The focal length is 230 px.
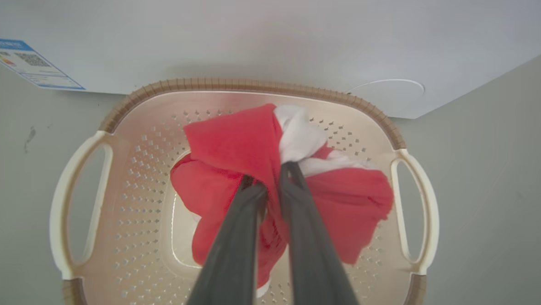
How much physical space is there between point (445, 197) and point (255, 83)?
0.39m

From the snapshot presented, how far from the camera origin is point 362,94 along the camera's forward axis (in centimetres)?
30.5

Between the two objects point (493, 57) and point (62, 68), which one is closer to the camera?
point (493, 57)

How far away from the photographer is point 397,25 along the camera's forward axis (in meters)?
0.19

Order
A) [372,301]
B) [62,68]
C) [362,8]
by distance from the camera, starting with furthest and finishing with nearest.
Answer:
[62,68], [372,301], [362,8]

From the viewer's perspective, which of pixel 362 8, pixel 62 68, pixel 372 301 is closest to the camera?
pixel 362 8

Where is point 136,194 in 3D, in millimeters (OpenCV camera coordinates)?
(-147, 46, 253)

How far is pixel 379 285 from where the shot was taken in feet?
0.76

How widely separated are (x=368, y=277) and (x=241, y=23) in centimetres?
29.1

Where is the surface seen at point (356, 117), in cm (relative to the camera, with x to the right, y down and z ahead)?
(10.0, -4.1, 25.6)

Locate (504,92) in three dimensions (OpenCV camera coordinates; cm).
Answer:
(52.9, -13.4, 46.7)

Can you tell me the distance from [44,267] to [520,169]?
2.687 feet

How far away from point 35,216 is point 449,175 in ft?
2.16

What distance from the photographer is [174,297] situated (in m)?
0.25

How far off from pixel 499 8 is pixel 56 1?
1.205ft

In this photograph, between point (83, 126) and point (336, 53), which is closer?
point (336, 53)

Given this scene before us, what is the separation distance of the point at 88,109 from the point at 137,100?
0.639 feet

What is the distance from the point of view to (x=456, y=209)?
387 mm

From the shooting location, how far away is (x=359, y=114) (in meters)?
0.25

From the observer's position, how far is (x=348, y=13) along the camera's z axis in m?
0.18

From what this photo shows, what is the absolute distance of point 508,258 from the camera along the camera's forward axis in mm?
372

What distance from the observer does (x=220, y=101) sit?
257 mm

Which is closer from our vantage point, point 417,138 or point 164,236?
point 164,236
